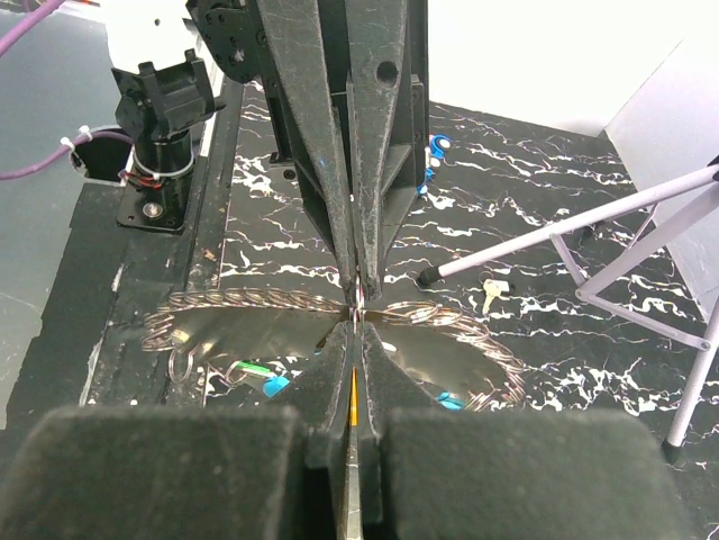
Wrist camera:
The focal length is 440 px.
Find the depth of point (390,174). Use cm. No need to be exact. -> About 17 centimetres.
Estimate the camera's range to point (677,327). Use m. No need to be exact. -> About 0.63 metres.
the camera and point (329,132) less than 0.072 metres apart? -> No.
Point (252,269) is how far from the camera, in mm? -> About 492 millimetres.
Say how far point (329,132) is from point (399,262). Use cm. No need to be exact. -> About 40 centimetres.
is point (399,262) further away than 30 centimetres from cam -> Yes.
